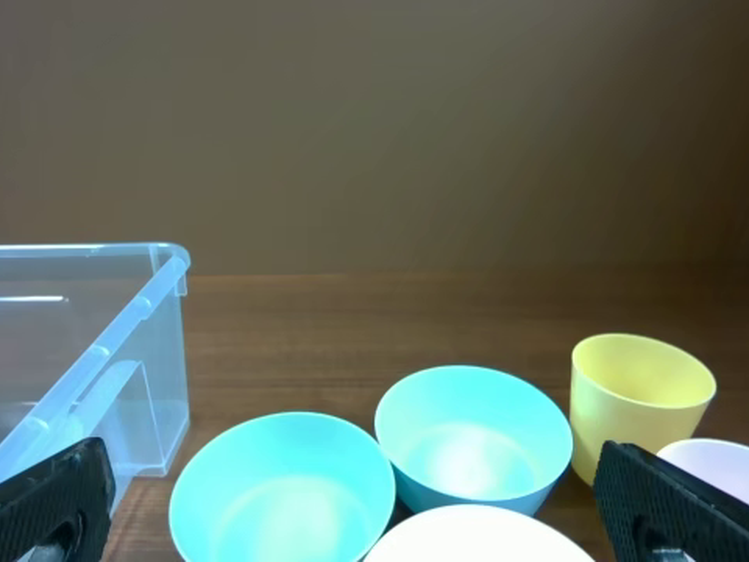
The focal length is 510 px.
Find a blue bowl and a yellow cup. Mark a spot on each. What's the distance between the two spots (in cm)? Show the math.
Blue bowl: pixel (283, 498), depth ≈ 31.6 cm
Yellow cup: pixel (643, 383), depth ≈ 33.7 cm
Gap in the image plane ≈ 24.7 cm
Depth gap = 33.7 - 31.6 = 2.1 cm
Total distance = √(gap in the image plane² + depth gap²) = √(24.7² + 2.1²) = 24.8 cm
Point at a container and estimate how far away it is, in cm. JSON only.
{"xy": [44, 322], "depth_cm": 35.7}
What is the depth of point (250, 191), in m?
0.59
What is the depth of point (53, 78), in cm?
52.8
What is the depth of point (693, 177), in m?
0.61
